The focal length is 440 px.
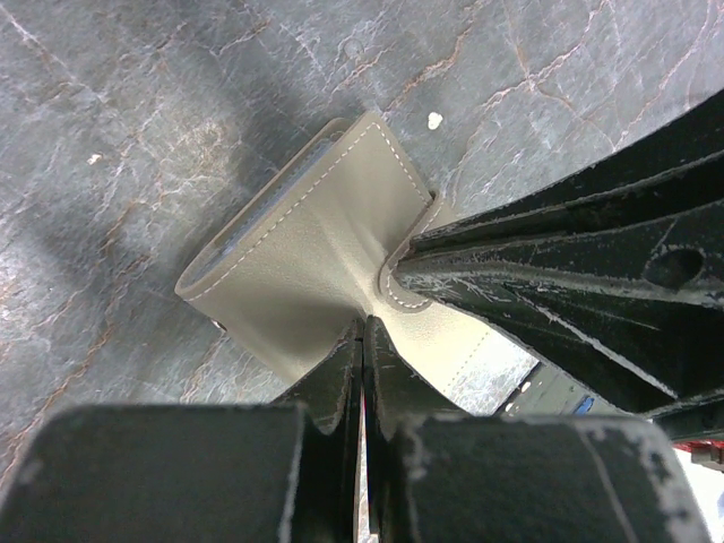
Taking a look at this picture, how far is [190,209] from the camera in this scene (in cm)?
12.6

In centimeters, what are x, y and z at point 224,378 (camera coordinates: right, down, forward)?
(-4.7, 3.4, 14.4)

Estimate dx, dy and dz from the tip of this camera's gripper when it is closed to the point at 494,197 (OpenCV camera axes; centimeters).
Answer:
(5.7, -5.3, 4.5)

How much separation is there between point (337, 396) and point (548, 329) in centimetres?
7.6

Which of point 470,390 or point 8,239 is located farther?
point 470,390

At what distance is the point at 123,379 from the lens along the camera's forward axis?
0.416ft

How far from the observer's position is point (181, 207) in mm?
125

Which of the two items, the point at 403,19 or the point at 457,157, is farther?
the point at 457,157

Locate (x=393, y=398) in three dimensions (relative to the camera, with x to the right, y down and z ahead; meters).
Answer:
(0.005, 0.024, 0.083)

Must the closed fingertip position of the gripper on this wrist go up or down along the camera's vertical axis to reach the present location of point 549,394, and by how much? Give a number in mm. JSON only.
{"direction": "down", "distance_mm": 52}

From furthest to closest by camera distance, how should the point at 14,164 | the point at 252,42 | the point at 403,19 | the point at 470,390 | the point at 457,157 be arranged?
the point at 470,390
the point at 457,157
the point at 403,19
the point at 252,42
the point at 14,164

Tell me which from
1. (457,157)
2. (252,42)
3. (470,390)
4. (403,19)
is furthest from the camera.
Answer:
(470,390)

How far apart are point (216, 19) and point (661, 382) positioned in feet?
0.482

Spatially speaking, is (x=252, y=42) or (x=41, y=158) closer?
(x=41, y=158)

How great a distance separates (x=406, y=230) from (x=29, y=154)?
103 mm

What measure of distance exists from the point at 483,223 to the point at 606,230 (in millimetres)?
31

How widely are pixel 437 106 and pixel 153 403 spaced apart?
0.141 metres

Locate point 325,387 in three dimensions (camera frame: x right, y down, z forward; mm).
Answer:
(-9, 23, 89)

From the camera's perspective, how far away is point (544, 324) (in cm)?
12.9

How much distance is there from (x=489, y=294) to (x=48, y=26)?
0.127 meters

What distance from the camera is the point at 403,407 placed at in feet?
0.256

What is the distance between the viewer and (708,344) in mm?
101

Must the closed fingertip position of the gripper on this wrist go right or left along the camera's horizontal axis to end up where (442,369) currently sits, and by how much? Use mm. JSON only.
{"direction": "right", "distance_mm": 31}

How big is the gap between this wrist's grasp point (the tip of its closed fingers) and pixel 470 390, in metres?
0.095

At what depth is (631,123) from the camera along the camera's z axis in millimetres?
242

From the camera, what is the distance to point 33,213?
0.106 m

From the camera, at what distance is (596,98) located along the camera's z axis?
0.219 m
